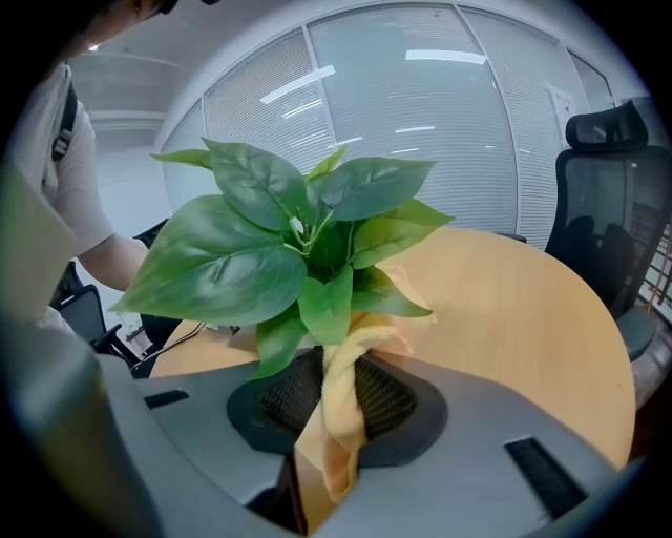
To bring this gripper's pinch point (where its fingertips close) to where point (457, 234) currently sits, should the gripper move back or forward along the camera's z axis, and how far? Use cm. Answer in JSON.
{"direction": "forward", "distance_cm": 38.7}

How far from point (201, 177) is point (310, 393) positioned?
1.910 metres

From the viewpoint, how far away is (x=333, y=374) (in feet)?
0.308

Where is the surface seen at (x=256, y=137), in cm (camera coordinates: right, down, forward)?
(-59.0, -94.4, 87.8)

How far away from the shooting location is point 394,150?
75.3cm

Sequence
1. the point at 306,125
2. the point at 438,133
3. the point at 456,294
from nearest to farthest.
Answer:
the point at 456,294 → the point at 438,133 → the point at 306,125

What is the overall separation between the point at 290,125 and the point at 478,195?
4.119 ft

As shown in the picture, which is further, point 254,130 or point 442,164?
point 254,130

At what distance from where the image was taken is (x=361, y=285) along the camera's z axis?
0.374ft

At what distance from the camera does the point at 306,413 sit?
0.254 feet

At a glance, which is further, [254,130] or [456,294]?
[254,130]

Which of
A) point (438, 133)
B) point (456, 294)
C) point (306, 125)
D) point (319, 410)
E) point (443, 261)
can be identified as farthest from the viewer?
point (306, 125)

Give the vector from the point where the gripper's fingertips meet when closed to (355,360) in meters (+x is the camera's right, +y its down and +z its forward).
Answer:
(0.018, 0.009, -0.010)

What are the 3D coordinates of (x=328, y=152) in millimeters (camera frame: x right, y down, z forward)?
(-63, -699, 841)

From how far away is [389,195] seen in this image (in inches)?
3.93

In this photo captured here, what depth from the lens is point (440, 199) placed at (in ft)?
2.608

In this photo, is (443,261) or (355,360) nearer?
(355,360)

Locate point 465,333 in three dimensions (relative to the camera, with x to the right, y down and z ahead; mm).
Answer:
(154, 80, 154)

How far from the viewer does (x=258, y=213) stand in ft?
0.326

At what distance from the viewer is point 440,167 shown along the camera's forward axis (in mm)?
723

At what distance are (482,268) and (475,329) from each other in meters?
0.189

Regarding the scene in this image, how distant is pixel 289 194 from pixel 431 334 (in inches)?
8.25

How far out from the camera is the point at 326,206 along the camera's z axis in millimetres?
105

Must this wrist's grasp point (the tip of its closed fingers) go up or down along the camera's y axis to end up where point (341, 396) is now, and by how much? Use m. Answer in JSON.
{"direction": "down", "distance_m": 0.034}

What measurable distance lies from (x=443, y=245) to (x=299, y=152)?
0.986 metres

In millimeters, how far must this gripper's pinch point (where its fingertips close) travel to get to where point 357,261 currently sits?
62

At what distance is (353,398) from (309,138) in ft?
3.871
